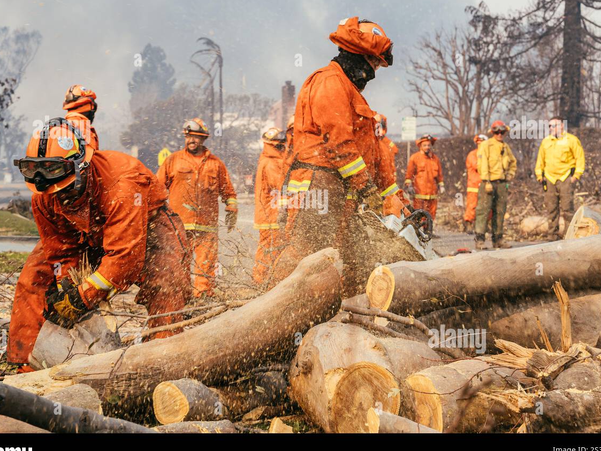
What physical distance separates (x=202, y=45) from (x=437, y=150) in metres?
9.62

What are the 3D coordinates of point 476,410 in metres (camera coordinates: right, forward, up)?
(0.76, 2.64, -0.79)

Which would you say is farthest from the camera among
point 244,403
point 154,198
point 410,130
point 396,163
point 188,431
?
point 396,163

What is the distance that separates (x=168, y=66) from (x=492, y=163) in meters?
34.8

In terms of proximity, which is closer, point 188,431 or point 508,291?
point 188,431

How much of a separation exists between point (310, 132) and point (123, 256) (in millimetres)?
1522

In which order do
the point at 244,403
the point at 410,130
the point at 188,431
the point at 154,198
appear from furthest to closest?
the point at 410,130
the point at 154,198
the point at 244,403
the point at 188,431

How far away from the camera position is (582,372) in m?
2.71

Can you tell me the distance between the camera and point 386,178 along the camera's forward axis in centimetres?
468

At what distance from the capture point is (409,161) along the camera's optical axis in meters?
10.5

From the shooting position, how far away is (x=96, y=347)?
3.45m

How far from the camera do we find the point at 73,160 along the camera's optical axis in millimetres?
3282

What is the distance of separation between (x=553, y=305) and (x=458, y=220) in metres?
11.8

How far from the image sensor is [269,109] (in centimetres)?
2679

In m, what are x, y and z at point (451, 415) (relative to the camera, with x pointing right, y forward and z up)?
(0.63, 2.58, -0.80)

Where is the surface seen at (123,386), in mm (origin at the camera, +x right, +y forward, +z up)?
(-817, 2849, -744)

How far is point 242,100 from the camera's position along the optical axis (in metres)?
26.4

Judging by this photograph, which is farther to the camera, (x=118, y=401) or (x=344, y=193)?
(x=344, y=193)

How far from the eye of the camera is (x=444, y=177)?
1837 cm

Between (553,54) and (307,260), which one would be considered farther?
(553,54)

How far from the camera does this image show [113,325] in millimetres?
3674

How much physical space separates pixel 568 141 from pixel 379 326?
8.39m

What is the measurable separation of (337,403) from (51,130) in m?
2.05
